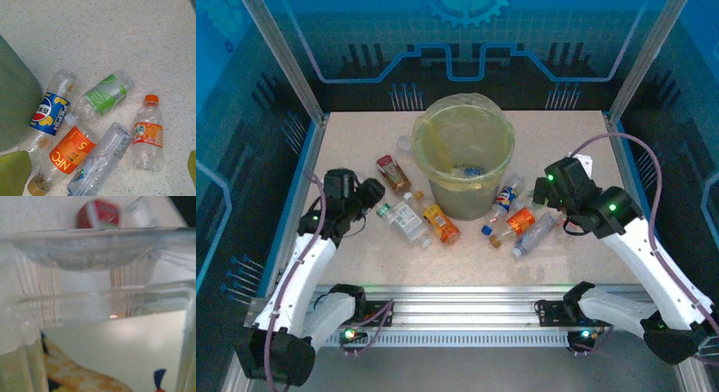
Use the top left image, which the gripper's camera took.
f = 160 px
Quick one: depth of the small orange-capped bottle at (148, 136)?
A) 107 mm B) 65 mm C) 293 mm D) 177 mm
C)
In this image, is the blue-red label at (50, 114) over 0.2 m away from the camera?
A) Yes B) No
A)
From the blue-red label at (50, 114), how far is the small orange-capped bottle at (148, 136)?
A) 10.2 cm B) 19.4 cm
B)
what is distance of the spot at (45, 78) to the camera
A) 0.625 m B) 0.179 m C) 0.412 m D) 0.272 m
C)
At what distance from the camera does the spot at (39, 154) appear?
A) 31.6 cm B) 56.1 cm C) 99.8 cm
A)
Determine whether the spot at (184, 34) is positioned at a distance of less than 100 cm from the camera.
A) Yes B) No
A)
